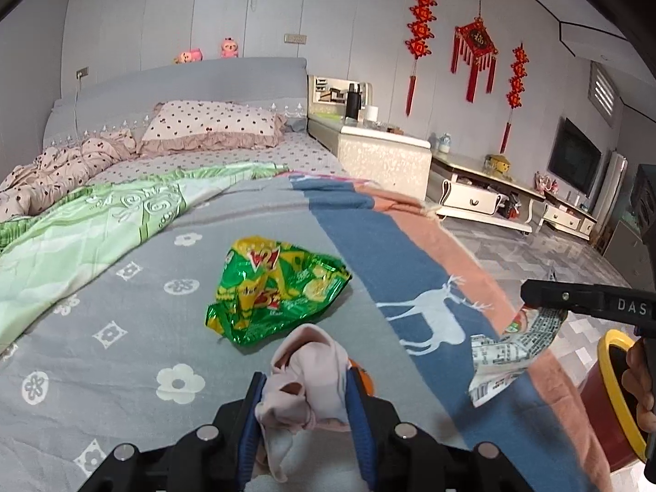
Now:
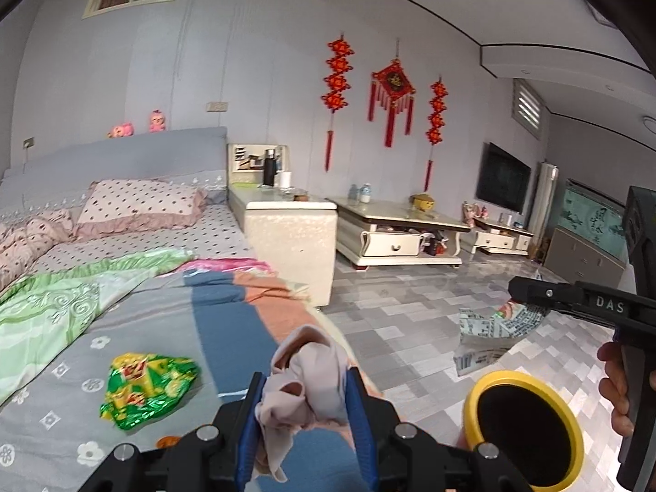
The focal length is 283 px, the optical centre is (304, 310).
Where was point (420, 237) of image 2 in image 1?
[497, 196]
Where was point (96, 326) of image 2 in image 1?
[180, 223]
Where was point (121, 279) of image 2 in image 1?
[206, 181]
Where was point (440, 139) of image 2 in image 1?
[519, 104]
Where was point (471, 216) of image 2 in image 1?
[542, 187]
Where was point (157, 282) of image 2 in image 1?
[255, 184]
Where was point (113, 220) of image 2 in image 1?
[184, 137]
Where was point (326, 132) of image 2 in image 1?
[408, 77]
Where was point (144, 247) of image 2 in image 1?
[222, 162]
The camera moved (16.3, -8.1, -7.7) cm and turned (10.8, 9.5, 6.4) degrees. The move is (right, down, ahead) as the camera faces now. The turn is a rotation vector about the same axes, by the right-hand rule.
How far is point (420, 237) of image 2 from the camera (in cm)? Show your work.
Match in image 1: (497, 196)
Lens distortion: too large to triangulate
Depth by eye ≈ 223.5 cm
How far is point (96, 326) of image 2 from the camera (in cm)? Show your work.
Match in image 1: (180, 223)
Lens distortion: too large to triangulate
Depth by eye ≈ 51.9 cm
